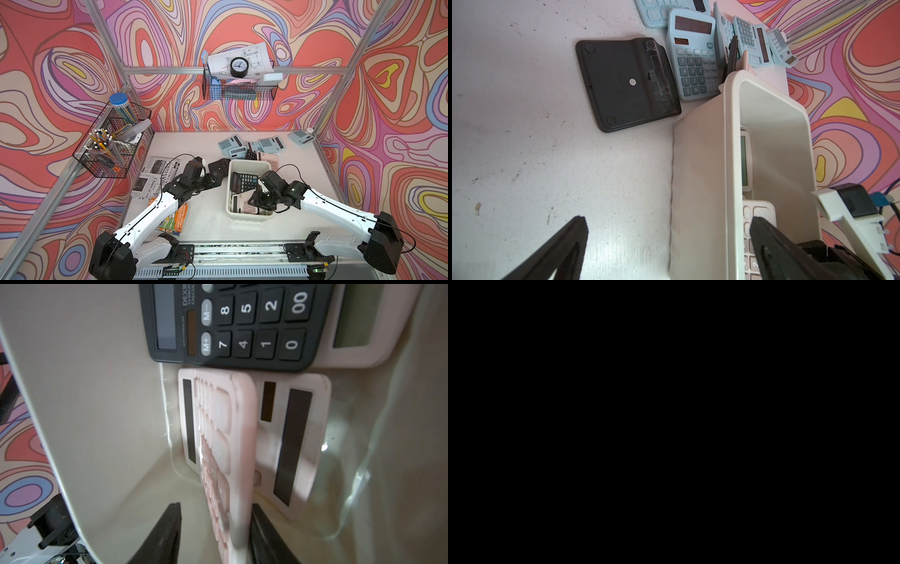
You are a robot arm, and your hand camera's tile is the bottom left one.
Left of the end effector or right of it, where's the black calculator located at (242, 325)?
right
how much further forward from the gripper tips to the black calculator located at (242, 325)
about 71 mm
